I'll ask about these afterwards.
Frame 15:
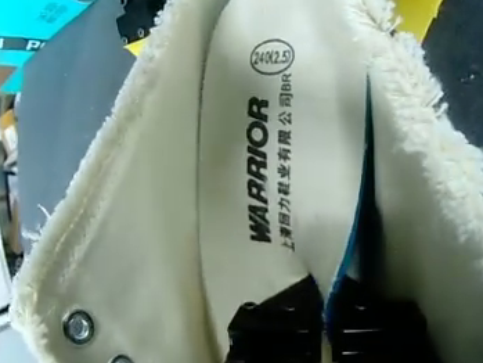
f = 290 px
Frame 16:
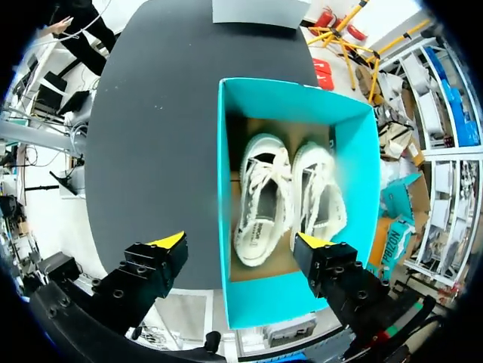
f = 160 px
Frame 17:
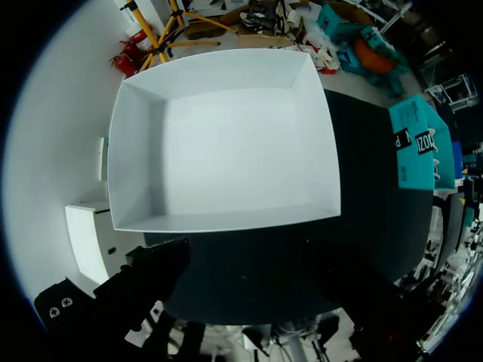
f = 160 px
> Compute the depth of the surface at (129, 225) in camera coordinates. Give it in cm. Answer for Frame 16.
31.2 cm.
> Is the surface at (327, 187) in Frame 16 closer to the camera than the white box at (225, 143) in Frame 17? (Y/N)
Y.
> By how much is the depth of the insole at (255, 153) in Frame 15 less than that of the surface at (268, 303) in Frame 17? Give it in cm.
24.9 cm.
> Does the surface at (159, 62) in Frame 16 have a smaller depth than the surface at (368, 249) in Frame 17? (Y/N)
Y.
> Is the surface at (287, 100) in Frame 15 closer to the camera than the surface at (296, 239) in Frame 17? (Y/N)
Y.
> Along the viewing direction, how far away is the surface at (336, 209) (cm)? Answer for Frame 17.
21.6 cm.
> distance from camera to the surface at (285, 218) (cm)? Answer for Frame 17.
23.7 cm.
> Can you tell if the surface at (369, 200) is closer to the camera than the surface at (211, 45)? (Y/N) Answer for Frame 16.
Y.
